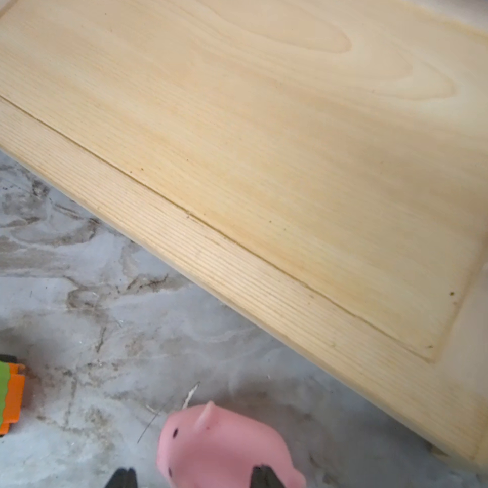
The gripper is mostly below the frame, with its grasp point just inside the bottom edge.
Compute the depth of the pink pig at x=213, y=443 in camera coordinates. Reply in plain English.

Maybe 111mm.

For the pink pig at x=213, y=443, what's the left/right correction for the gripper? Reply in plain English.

My estimate is 5mm right.

